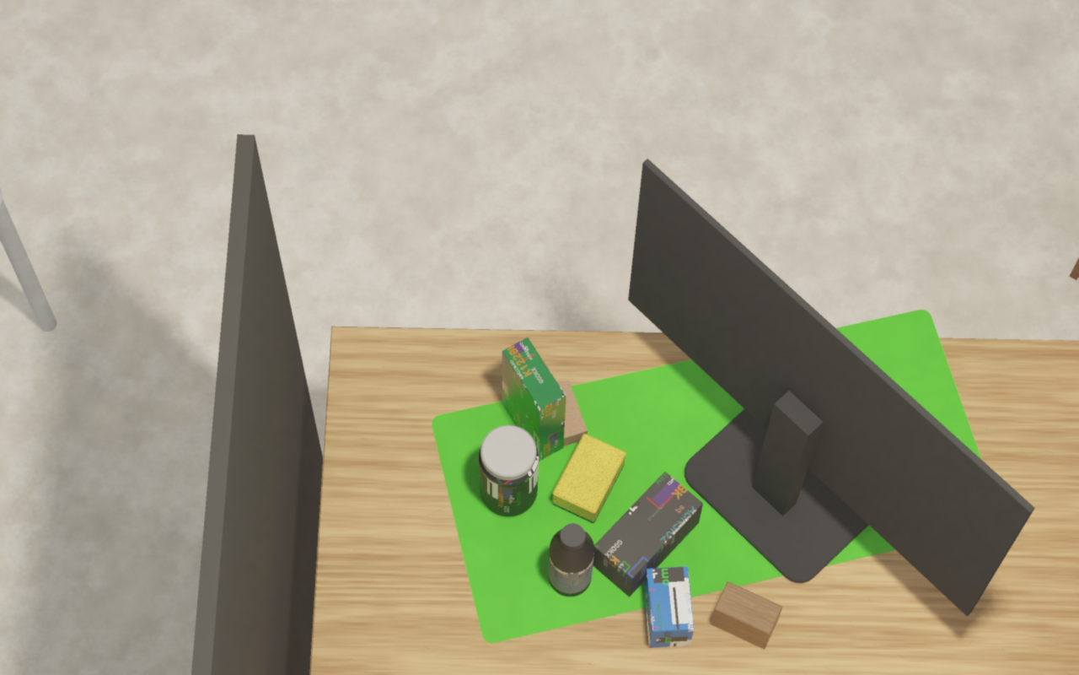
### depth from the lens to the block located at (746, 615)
2.70 m

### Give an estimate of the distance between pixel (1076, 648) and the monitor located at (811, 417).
0.49 m

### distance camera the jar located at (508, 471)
2.69 m

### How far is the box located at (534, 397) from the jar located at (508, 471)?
0.09 m

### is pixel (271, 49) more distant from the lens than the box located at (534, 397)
yes

